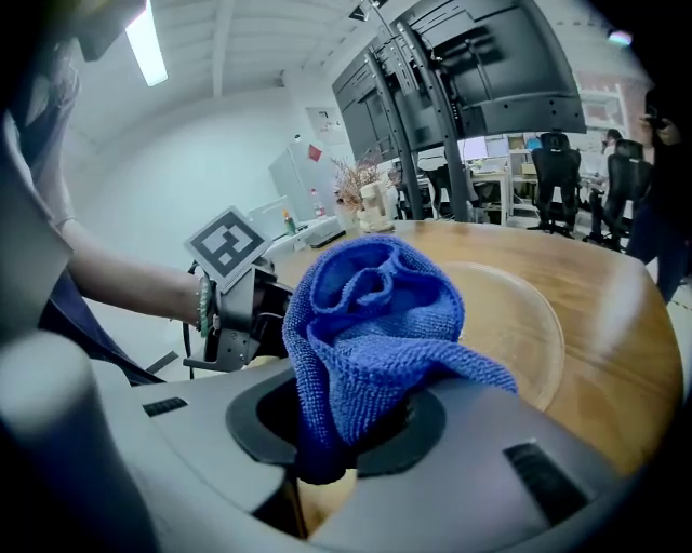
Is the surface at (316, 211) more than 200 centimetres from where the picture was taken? No.
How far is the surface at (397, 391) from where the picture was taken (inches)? 2.6 inches.
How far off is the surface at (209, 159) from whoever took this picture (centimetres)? 122.7 centimetres.
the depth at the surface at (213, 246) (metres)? 0.118 metres.
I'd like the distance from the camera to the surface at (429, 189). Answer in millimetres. 1737 millimetres.
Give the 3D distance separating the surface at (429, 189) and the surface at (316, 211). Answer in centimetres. 153.0 centimetres.
